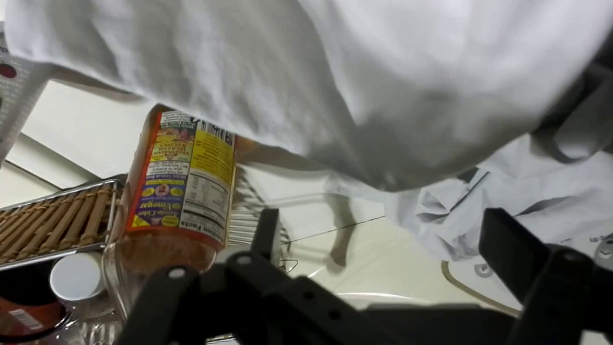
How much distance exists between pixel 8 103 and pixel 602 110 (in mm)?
334

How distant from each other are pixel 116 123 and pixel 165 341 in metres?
0.267

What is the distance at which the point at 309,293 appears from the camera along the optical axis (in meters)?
0.092

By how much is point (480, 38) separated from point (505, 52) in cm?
1.6

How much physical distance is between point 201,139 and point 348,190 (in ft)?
0.602

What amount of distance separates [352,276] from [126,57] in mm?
369

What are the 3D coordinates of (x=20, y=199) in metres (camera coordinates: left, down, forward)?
(0.281, 0.027, 0.374)

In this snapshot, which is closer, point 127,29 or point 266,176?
point 127,29

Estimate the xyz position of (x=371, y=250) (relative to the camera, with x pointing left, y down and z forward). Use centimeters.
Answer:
(-7.6, 9.0, 43.5)

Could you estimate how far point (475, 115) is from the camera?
0.220 metres

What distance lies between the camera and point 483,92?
0.711ft

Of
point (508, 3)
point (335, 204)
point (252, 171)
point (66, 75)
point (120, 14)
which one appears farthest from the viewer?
point (335, 204)

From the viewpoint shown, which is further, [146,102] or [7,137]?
[146,102]

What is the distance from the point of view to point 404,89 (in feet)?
0.702

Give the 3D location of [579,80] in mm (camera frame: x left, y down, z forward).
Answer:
(-157, -53, 215)

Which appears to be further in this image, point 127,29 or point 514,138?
point 514,138

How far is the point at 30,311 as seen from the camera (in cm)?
38.1

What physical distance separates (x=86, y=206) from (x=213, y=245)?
0.162m

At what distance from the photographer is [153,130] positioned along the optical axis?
0.852 feet

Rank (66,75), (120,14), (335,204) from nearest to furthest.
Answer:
(120,14), (66,75), (335,204)

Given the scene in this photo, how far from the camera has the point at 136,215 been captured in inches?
8.49

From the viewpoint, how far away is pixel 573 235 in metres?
0.281

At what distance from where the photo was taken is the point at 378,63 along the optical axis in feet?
0.696
